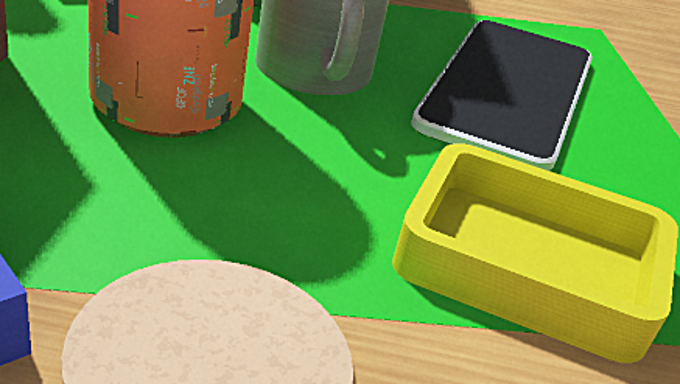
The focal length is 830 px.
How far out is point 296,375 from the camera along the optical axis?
0.270 meters

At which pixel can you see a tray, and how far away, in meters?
[546,240], 0.359 meters

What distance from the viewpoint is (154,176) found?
0.352 metres

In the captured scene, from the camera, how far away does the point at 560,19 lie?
22.70 inches

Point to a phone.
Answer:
(506, 94)

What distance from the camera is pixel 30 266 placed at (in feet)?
0.964

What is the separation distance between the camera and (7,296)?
243mm

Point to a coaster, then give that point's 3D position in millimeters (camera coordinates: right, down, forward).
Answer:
(207,372), at (-43, 59, 264)

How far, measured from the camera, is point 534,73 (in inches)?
18.88
